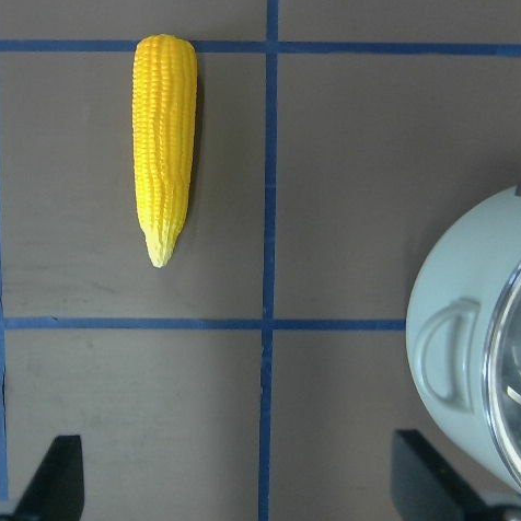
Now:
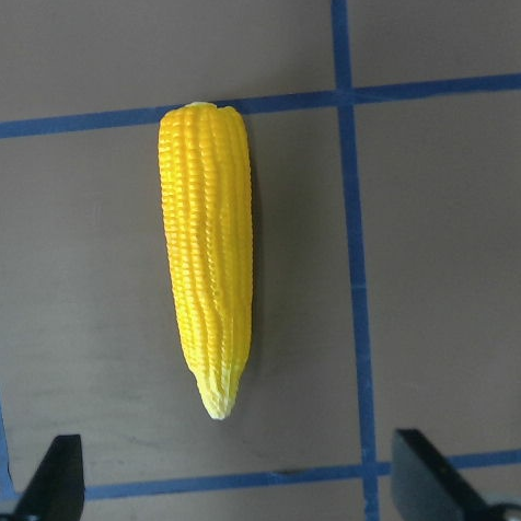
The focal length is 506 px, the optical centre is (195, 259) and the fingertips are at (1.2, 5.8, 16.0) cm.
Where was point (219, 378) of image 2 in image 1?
[160, 232]
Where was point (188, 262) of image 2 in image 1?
[145, 143]
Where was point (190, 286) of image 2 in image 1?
[146, 160]
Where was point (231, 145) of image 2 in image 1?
[183, 64]
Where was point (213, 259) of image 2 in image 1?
[163, 142]
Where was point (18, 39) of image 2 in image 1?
out of view
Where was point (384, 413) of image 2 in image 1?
[282, 282]
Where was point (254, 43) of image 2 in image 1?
[210, 1]
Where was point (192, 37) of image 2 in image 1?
out of view
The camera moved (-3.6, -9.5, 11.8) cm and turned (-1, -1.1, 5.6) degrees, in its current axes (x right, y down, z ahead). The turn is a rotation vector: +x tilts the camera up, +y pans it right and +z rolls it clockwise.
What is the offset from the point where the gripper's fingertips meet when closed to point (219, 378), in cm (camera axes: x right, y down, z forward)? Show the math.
Match in image 1: (160, 232)
Lens distortion: small
With the camera's turn undone = (160, 232) rotated by (1, 1.1, -5.6) degrees = (167, 226)
Parallax in y = 226 - 378 = -152 px
Pixels from centre = 226 - 259 = -33 px
Depth = (focal length * move down - pixels from centre * move ahead) / parallax = (506 * (-9.5) - (-33) * 11.8) / (-152) = (-4807 - (-389.4)) / (-152) = -4417.6 / (-152) = 29.1 cm
Right of the camera = (x - centre x) * depth / focal length = (219 - 195) * 29.1 / 506 = 1.4 cm
Down from the camera = (y - centre y) * depth / focal length = (378 - 259) * 29.1 / 506 = 6.8 cm
From the fingertips = (right, down, depth) - fingertips = (1.4, 6.8, 29.1) - (1.2, 5.8, 16.0) = (0.2, 1.0, 13.1) cm
Would closing now pinch that exact spot? no
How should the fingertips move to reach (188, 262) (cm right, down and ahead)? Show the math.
Match in image 1: (145, 143)
Lens distortion: small
With the camera's turn undone = (145, 143) rotated by (1, 1.1, -5.6) degrees = (143, 139)
Parallax in y = 139 - 262 = -123 px
Pixels from centre = 139 - 259 = -120 px
Depth = (focal length * move down - pixels from centre * move ahead) / parallax = (506 * (-9.5) - (-120) * 11.8) / (-123) = (-4807 - (-1416)) / (-123) = -3391 / (-123) = 27.6 cm
Right of the camera = (x - centre x) * depth / focal length = (188 - 195) * 27.6 / 506 = -0.4 cm
Down from the camera = (y - centre y) * depth / focal length = (262 - 259) * 27.6 / 506 = 0.2 cm
From the fingertips = (right, down, depth) - fingertips = (-0.4, 0.2, 27.6) - (1.2, 5.8, 16.0) = (-1.6, -5.6, 11.6) cm
Would closing now pinch that exact spot? no
